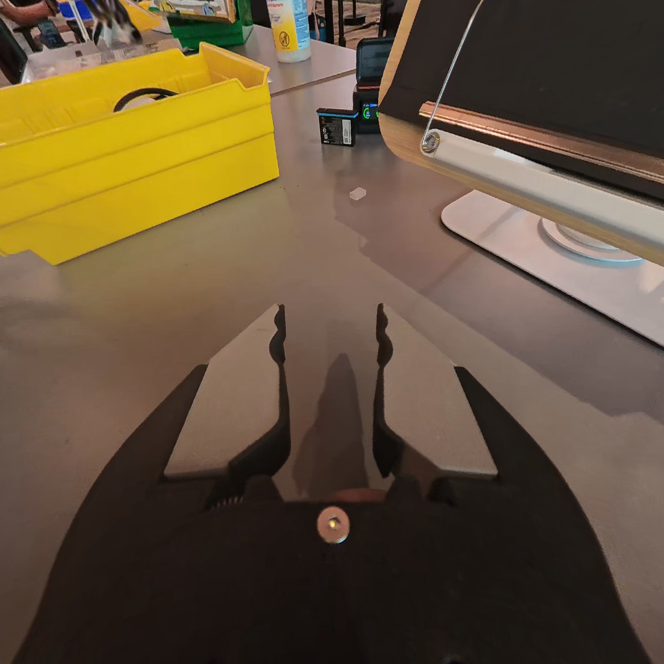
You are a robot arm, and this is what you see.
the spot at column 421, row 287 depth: 23.2 centimetres
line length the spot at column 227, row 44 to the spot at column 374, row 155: 84.4 centimetres
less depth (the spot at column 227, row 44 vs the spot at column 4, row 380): the spot at column 4, row 380
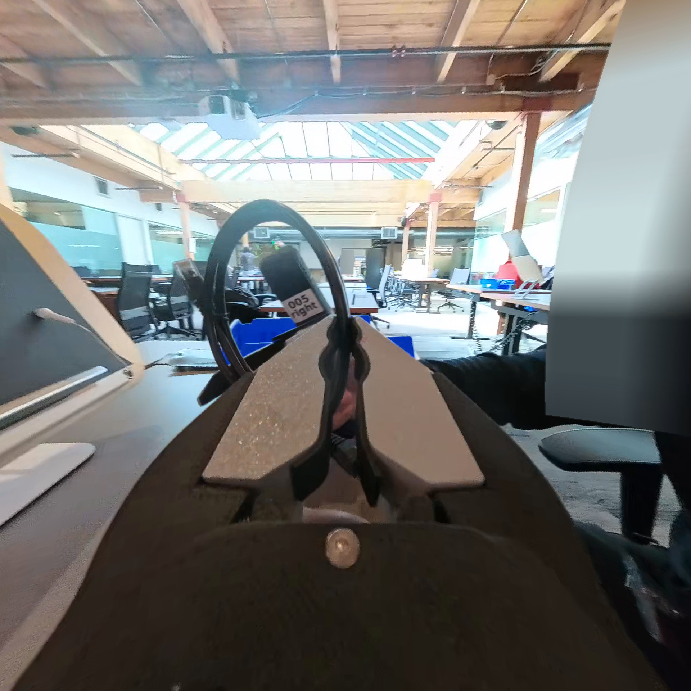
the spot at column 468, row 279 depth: 480.5 centimetres
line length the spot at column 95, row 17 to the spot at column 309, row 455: 514.8 centimetres
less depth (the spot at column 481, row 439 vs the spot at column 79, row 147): the spot at column 481, row 439
